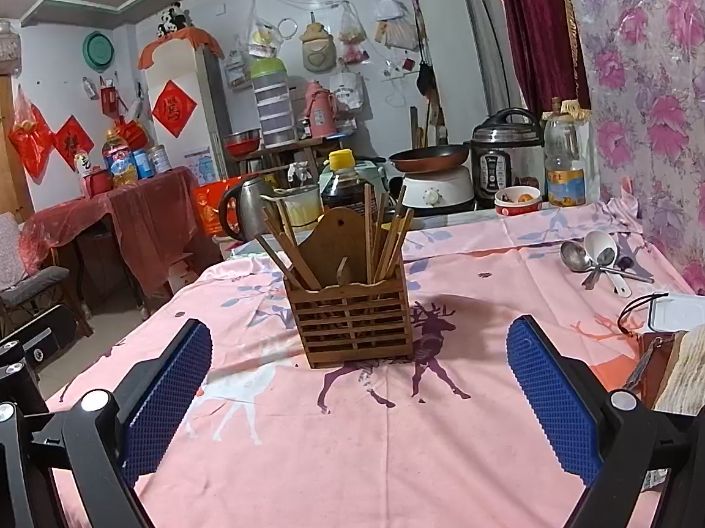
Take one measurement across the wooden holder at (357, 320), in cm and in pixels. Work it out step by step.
Physical size ≈ 14.5 cm
Edge pixels: (296, 324), (408, 309)
Size in the image = √((408 - 296)² + (324 - 309)²) = 113 px
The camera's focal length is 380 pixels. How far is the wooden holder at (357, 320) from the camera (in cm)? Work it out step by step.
Depth = focal length × physical size / size in the image = 380 × 14.5 / 113 = 48.8 cm
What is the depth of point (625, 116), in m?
0.585
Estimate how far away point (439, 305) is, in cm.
56.4
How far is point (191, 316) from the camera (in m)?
0.685
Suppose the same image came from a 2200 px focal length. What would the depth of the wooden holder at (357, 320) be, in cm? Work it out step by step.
Depth = focal length × physical size / size in the image = 2200 × 14.5 / 113 = 282.3 cm
